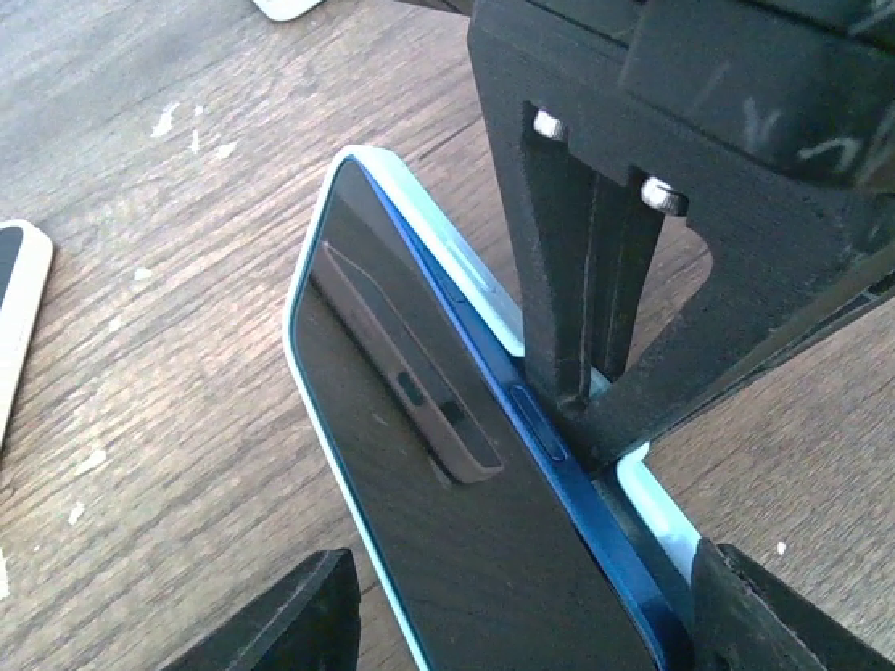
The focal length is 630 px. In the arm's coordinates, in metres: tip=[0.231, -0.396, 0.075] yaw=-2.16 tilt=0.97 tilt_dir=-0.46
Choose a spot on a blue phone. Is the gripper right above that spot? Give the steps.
Blue phone: at (464, 494)
Where the gripper would land: (540, 600)
Offset right in the image ≈ -0.016 m
Offset up in the image ≈ 0.022 m
Image right, in the arm's axes = (cos(yaw), sin(yaw)) = (cos(-2.16), sin(-2.16)) = (-0.556, -0.831)
Image up, in the arm's axes = (-sin(yaw), cos(yaw)) = (0.831, -0.556)
Move = offset right × image right + offset up × image up = -0.016 × (-0.556, -0.831) + 0.022 × (0.831, -0.556) = (0.027, 0.001) m
Target = tip + move = (0.231, -0.396) + (0.027, 0.001) = (0.258, -0.395) m
Distance to move = √(0.027² + 0.001²) = 0.027 m
Lined up (within 0.02 m)? 0.027 ≥ 0.02, so no
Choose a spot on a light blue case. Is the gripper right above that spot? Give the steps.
Light blue case: at (649, 494)
Where the gripper would land: (540, 600)
Offset right in the image ≈ 0.020 m
Offset up in the image ≈ 0.016 m
Image right, in the arm's axes = (cos(yaw), sin(yaw)) = (cos(-2.16), sin(-2.16)) = (-0.556, -0.831)
Image up, in the arm's axes = (-sin(yaw), cos(yaw)) = (0.831, -0.556)
Move = offset right × image right + offset up × image up = 0.020 × (-0.556, -0.831) + 0.016 × (0.831, -0.556) = (0.002, -0.026) m
Target = tip + move = (0.231, -0.396) + (0.002, -0.026) = (0.233, -0.422) m
Distance to move = √(0.002² + (-0.026)²) = 0.026 m
Lined up (within 0.02 m)? 0.026 ≥ 0.02, so no
